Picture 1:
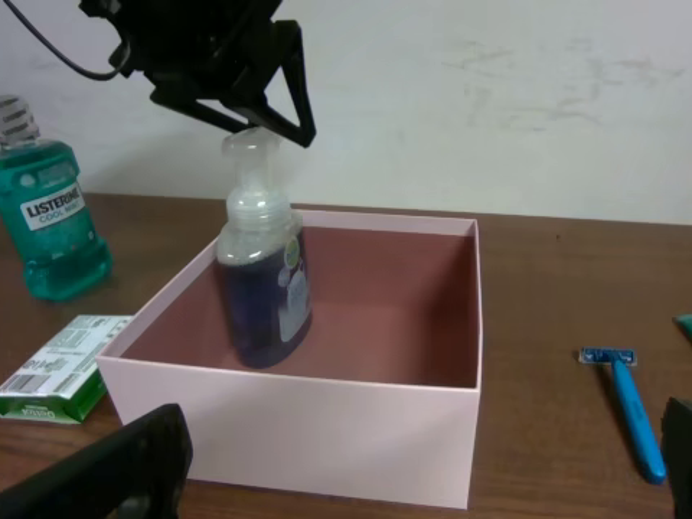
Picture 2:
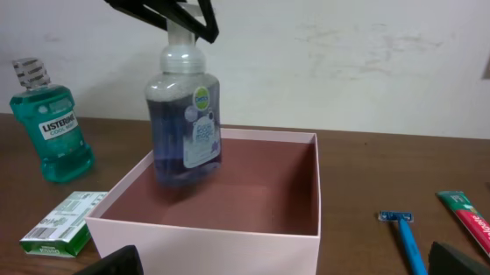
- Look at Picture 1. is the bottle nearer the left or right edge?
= left
